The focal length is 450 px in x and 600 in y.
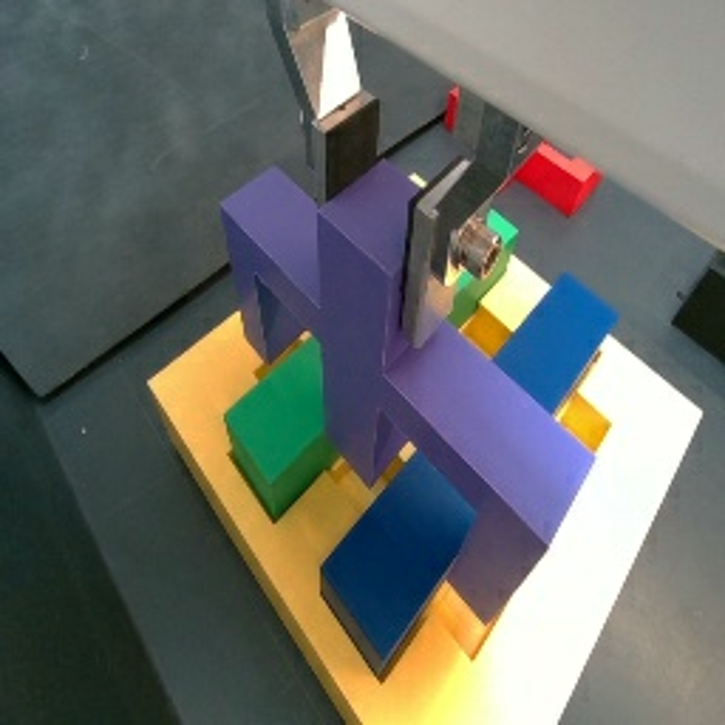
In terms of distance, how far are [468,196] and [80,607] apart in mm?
216

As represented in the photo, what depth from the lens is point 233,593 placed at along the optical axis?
250mm

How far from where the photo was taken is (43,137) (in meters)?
0.29

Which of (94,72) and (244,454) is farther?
(94,72)

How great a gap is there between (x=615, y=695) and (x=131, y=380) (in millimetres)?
333

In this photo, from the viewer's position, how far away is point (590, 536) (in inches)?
8.67

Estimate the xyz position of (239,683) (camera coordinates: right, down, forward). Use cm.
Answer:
(-6.0, 12.4, 22.9)

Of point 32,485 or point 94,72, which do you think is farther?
point 94,72

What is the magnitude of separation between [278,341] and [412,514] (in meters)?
0.09

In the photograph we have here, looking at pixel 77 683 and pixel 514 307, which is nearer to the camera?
pixel 77 683

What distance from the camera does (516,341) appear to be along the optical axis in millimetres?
242

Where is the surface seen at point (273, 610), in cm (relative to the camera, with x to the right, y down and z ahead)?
(-4.5, 10.2, 24.6)

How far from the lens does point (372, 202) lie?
13.7 cm

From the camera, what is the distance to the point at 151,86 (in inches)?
12.72

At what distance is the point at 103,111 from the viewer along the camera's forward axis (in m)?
0.31

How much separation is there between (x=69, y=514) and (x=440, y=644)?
0.21m

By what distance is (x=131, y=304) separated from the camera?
0.32 m

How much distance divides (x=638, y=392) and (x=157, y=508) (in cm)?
29.6

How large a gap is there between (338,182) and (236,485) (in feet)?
0.44

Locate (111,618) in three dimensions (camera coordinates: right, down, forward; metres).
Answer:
(-0.123, 0.097, 0.224)

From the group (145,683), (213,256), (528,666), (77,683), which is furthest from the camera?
(213,256)

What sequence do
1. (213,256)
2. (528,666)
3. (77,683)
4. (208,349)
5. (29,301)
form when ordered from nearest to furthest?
(77,683) → (528,666) → (208,349) → (29,301) → (213,256)

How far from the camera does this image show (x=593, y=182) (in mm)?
435
